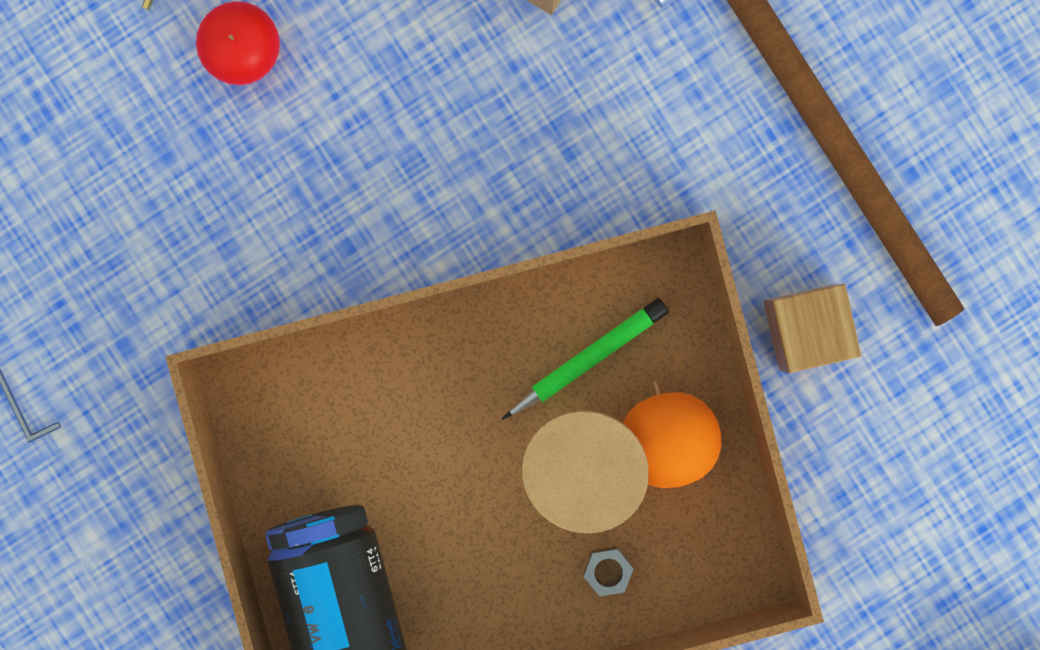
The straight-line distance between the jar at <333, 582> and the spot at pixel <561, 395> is 22 cm.
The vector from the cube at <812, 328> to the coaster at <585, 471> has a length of 19 cm.
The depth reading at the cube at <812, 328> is 140 cm.
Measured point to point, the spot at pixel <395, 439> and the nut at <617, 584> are 19 cm apart.
